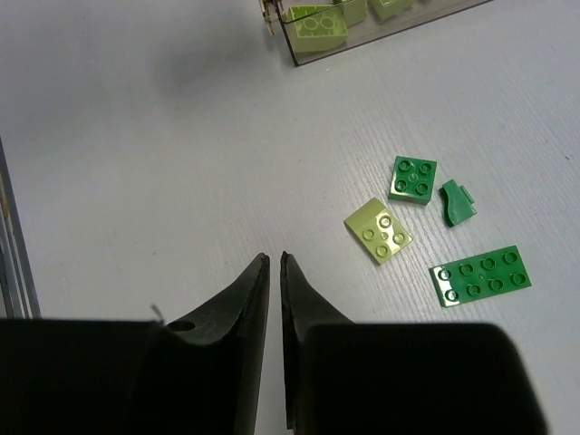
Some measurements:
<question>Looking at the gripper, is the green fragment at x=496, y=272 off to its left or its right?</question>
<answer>right</answer>
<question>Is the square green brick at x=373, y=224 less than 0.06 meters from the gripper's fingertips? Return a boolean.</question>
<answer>false</answer>
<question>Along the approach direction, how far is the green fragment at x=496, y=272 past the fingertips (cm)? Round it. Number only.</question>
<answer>6</answer>
